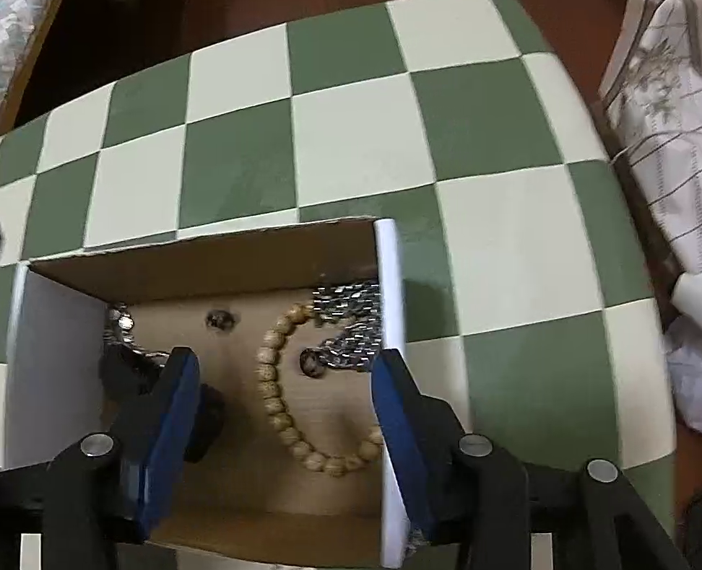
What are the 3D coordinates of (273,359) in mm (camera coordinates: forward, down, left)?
(215, 37, 37)

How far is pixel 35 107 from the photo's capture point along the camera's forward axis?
99.1cm

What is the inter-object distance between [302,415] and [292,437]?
1.3cm

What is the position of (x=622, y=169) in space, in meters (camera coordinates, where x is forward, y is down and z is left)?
(0.565, -0.160, -0.417)

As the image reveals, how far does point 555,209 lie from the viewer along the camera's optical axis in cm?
21.6

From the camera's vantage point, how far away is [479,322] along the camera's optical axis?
8.23 inches

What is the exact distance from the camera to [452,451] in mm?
81

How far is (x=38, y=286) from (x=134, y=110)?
0.171 meters

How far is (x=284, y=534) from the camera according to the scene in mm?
163

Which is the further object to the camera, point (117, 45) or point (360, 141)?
point (117, 45)

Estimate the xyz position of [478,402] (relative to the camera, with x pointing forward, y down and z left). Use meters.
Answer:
(0.199, 0.056, -0.061)

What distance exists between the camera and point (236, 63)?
28.2 centimetres

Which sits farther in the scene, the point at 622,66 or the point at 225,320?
the point at 622,66

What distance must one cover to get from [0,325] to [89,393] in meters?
0.127

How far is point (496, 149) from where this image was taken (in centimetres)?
23.1

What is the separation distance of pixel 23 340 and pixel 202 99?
0.199 m

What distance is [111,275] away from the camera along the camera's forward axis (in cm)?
19.7

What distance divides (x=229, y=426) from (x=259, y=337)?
5.0 cm

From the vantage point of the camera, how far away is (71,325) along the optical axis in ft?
0.691

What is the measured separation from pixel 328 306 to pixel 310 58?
0.172 meters

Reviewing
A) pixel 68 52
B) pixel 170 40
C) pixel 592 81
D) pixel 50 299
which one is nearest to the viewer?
pixel 50 299

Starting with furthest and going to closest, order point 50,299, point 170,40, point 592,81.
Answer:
point 170,40, point 592,81, point 50,299

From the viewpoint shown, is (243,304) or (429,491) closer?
(429,491)
